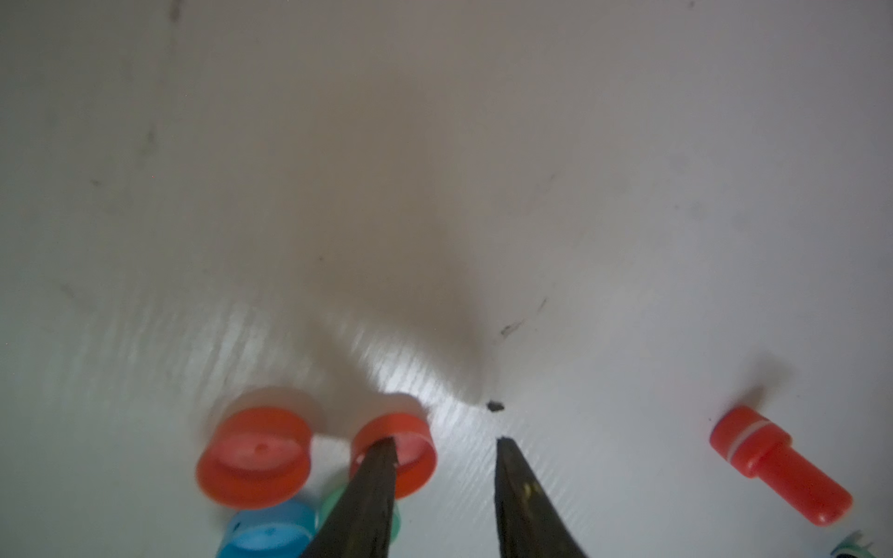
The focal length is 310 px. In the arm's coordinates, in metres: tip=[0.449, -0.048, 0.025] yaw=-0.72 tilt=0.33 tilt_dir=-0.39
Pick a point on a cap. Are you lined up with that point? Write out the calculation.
Cap: at (252, 469)
Where the gripper would land: (438, 435)
Offset right in the image ≈ -0.052 m
Offset up in the image ≈ 0.005 m, after correcting for the viewing angle (in raw pixels, the point is below the landing spot)
Image right, in the arm's axes = (cos(yaw), sin(yaw)) = (cos(-0.72), sin(-0.72)) = (0.752, -0.659)
Image up, in the arm's axes = (-sin(yaw), cos(yaw)) = (0.659, 0.752)
Move = offset right × image right + offset up × image up = -0.052 × (0.752, -0.659) + 0.005 × (0.659, 0.752) = (-0.036, 0.038) m
Target = tip + move = (0.449, -0.048) + (-0.036, 0.038) = (0.413, -0.010) m
Distance to move = √((-0.036)² + 0.038²) = 0.052 m
Lined up (within 0.02 m)? 0.052 ≥ 0.02, so no
